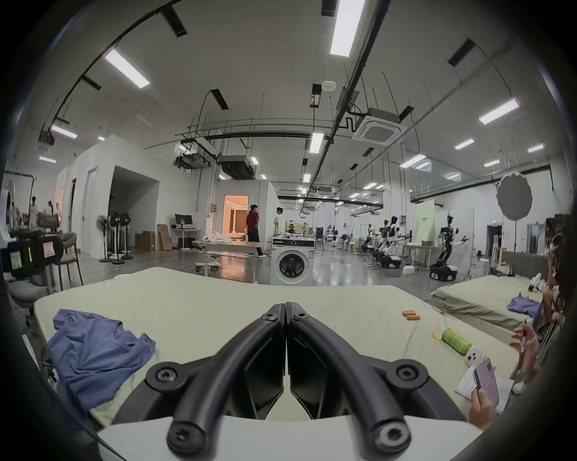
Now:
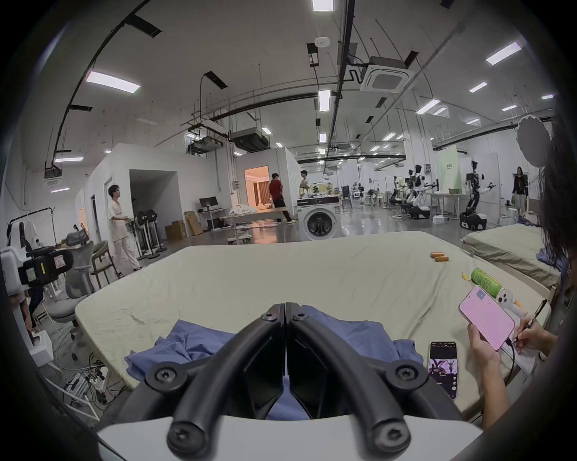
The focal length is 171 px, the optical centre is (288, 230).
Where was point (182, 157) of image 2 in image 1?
[169, 167]
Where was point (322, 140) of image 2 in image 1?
[305, 180]
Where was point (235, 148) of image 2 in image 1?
[221, 172]
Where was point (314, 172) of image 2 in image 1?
[291, 209]
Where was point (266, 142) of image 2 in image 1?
[251, 171]
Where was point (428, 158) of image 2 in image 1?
[405, 209]
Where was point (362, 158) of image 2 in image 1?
[341, 202]
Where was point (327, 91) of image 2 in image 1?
[321, 134]
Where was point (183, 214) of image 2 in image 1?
[156, 225]
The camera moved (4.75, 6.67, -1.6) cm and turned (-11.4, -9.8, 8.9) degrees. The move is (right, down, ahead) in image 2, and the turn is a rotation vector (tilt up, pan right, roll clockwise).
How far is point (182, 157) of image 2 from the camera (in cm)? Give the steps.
In image 1: (169, 167)
Lens distortion: too large to triangulate
Depth by eye ≈ 515.1 cm
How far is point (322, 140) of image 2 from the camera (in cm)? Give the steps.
In image 1: (305, 180)
Lens distortion: too large to triangulate
Depth by eye ≈ 748.8 cm
